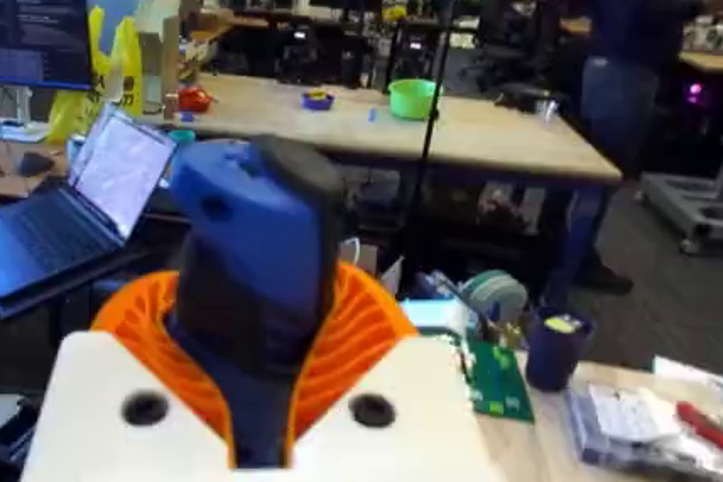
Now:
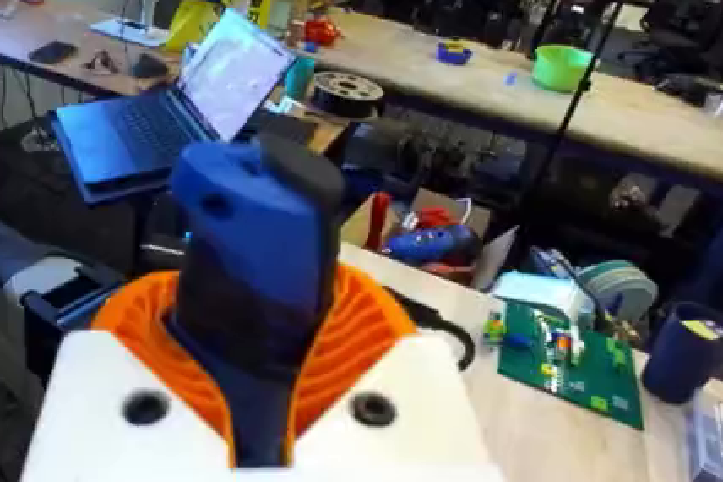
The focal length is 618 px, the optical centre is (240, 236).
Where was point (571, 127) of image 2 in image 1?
[432, 152]
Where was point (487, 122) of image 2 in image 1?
[360, 159]
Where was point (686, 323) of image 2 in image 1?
[547, 322]
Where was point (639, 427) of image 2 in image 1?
[530, 420]
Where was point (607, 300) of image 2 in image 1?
[488, 309]
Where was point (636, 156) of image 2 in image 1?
[490, 167]
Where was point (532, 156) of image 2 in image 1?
[406, 182]
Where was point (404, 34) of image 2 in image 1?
[270, 89]
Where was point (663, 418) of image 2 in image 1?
[548, 407]
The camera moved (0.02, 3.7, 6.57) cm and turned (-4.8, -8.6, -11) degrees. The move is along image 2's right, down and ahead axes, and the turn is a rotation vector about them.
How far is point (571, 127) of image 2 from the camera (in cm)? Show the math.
Match in image 1: (432, 152)
Lens distortion: small
Corrected for the turn = (432, 152) rotated by (4.8, 8.6, 11) degrees = (561, 142)
Parallax in y = 142 − 127 = 15 px
Pixels from centre = 142 − 236 = -94 px
Depth = (focal length × move down − pixels from centre × move ahead) ÷ parallax = (618 × 3.7 − (-94) × 6.57) ÷ 15 = (2286.6 − (-617.58)) ÷ 15 = 2904.18 ÷ 15 = 193.6 cm
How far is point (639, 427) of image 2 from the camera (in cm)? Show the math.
Match in image 1: (530, 420)
Lens distortion: small
Corrected for the turn = (530, 420) rotated by (4.8, 8.6, 11) degrees = (603, 441)
Parallax in x = 603 − 639 = -36 px
Pixels from centre = 603 − 240 = 363 px
Depth = (focal length × move right − pixels from centre × move ahead) ÷ parallax = (618 × 0.02 − 363 × 6.57) ÷ (-36) = (12.36 − 2384.91) ÷ (-36) = -2372.55 ÷ (-36) = 65.9 cm
